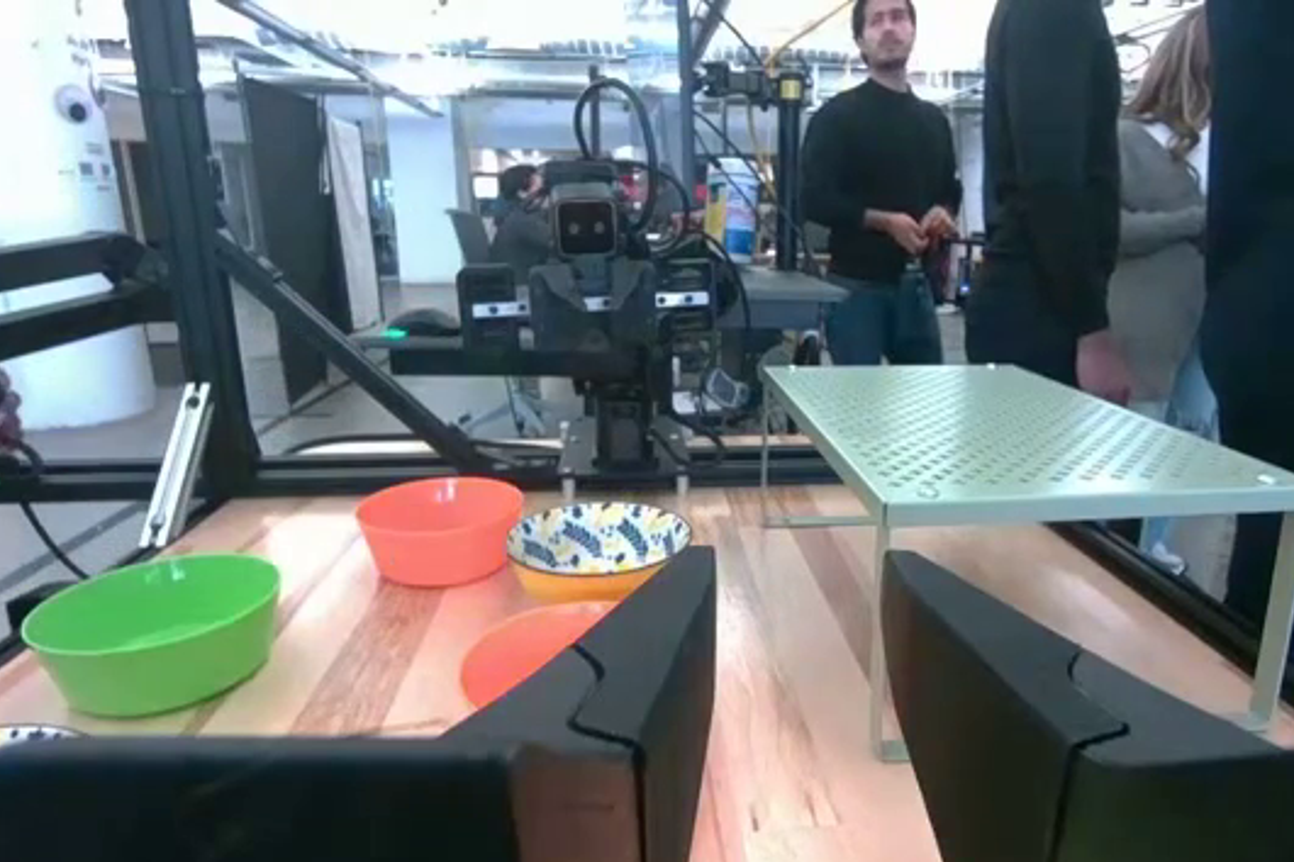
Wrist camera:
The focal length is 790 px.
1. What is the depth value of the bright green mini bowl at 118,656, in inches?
15.1 in
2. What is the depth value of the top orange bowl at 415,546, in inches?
21.0 in
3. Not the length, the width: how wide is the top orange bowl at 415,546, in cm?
9.5 cm
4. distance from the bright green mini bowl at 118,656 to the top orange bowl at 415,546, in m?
0.177 m
